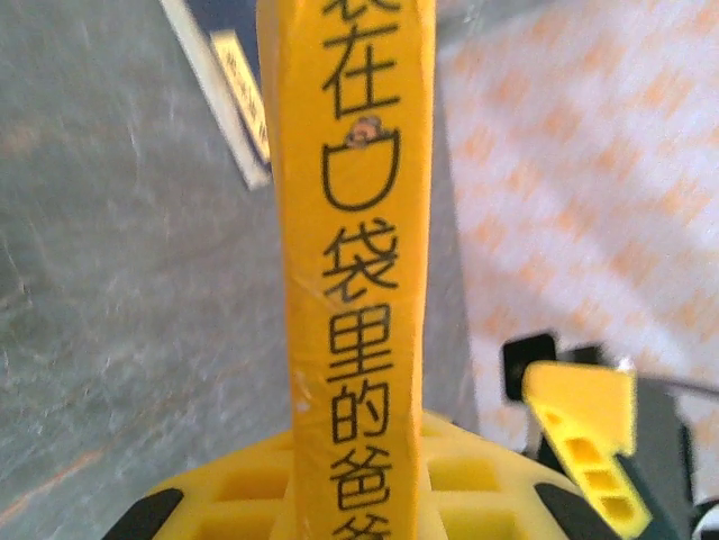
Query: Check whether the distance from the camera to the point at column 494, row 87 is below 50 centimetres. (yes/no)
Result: No
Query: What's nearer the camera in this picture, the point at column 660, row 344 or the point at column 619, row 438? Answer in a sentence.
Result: In this photo, of the point at column 660, row 344 and the point at column 619, row 438, the one closer to the camera is the point at column 619, row 438.
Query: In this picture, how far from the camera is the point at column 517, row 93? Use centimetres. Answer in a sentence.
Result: In this image, the depth of the point at column 517, row 93 is roughly 66.5 centimetres.
